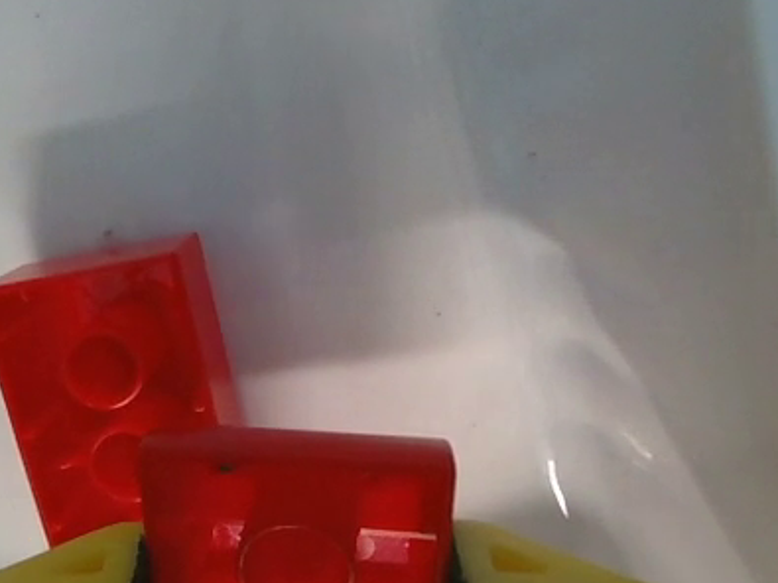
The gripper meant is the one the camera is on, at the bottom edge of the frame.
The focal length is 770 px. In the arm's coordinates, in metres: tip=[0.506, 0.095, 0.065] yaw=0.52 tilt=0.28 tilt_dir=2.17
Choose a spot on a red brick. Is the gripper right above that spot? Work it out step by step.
Red brick: at (298, 576)
Going straight down, the gripper lands at: (298, 564)
Gap right in the image ≈ 0.000 m
Gap up in the image ≈ 0.007 m
Image right, in the arm's axes = (cos(yaw), sin(yaw)) = (cos(0.52), sin(0.52)) = (0.868, 0.497)
Image up, in the arm's axes = (-sin(yaw), cos(yaw)) = (-0.497, 0.868)
Move = gap right * image right + gap up * image up = 0.000 * (0.868, 0.497) + 0.007 * (-0.497, 0.868) = (-0.003, 0.006) m
Target = tip + move = (0.506, 0.095) + (-0.003, 0.006) = (0.503, 0.101) m
Distance to move = sqrt((-0.003)^2 + 0.006^2) = 0.007 m
Lined up (within 0.02 m)? 0.007 < 0.02, so yes
